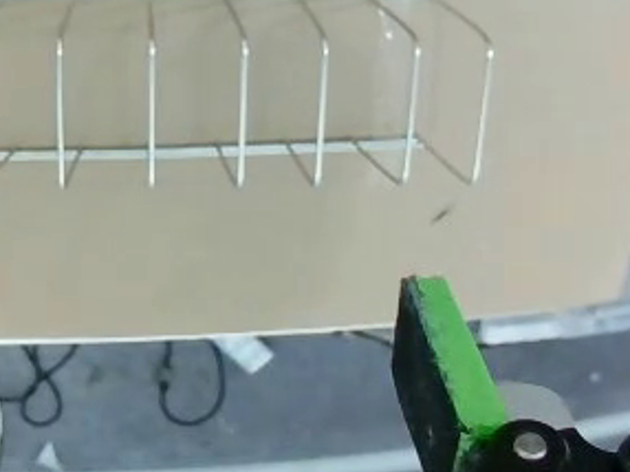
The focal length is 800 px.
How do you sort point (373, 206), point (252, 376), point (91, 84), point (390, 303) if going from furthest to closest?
point (252, 376) > point (390, 303) > point (373, 206) > point (91, 84)

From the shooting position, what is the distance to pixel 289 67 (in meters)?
0.42

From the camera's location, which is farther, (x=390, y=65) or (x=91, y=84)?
(x=390, y=65)

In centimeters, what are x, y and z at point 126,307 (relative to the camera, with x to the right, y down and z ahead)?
(-10.9, 4.3, 46.3)

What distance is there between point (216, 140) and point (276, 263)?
84mm

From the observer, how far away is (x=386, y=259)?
18.95 inches

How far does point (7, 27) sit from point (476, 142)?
270 millimetres

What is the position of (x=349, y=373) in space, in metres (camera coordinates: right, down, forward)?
(0.072, 0.276, 1.601)

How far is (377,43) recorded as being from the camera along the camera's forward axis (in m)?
0.42

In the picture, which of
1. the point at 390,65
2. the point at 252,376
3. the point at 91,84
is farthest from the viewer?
the point at 252,376

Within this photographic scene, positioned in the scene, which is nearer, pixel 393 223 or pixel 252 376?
pixel 393 223

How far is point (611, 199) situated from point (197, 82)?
0.27m

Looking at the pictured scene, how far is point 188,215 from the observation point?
1.461 ft

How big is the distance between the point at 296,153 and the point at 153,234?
9.2 centimetres

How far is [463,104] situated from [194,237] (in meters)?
0.17

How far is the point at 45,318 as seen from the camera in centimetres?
45.7

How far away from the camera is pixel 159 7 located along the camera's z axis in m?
0.40

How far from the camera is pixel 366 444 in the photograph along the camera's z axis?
66.62 inches

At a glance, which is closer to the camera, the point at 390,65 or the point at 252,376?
the point at 390,65

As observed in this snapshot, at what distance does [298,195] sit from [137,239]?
94 mm

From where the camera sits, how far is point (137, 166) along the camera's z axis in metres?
0.43

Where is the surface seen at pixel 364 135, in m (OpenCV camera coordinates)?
(0.028, -0.055, 0.446)

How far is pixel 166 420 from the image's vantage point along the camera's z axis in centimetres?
158.6
